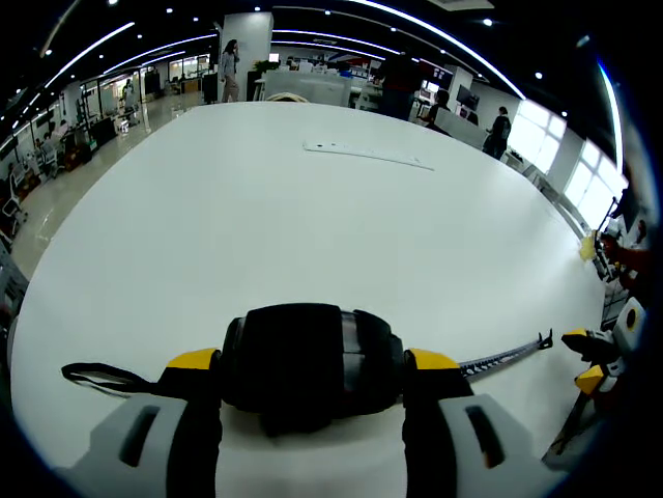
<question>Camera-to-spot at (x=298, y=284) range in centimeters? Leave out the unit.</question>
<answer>17.9</answer>
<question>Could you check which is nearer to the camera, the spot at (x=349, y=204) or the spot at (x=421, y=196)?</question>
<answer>spot at (x=349, y=204)</answer>
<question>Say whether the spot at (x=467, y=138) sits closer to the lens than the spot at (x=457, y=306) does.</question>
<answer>Nope.</answer>
